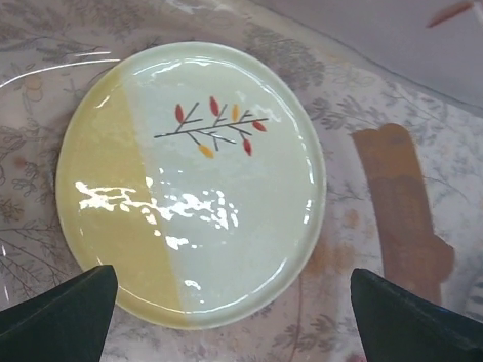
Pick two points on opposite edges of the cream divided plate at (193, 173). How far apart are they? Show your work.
Actual size ≈ 20.7 cm
Opposite edges: (94, 86), (290, 282)
Apparent size = √((290 - 94)² + (282 - 86)²) = 277 px
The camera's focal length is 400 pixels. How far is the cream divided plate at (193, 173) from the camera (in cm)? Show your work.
Distance from the camera = focal length × actual size / apparent size = 400 × 20.7 / 277 = 29.9 cm
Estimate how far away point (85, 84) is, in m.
0.269
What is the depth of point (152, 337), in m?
0.303
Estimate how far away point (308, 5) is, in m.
0.332
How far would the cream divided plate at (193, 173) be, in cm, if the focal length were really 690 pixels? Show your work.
Distance from the camera = focal length × actual size / apparent size = 690 × 20.7 / 277 = 51.6 cm
